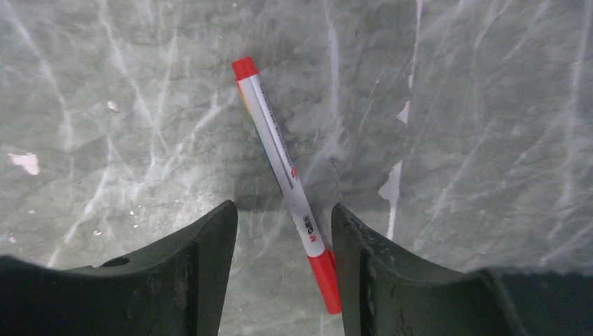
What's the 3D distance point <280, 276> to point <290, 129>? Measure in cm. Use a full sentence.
The vector from point <280, 276> to point <290, 129> has a length of 8.5 cm.
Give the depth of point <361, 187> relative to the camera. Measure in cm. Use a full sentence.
Relative to the camera, point <361, 187> sits at a depth of 15.2 cm.
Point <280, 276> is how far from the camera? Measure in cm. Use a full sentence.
The distance from the camera to point <280, 276> is 17.1 cm.
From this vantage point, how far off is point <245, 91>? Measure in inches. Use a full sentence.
The camera is separated from point <245, 91> by 4.9 in.
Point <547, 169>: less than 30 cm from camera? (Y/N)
Y
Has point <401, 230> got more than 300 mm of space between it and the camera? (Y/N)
N
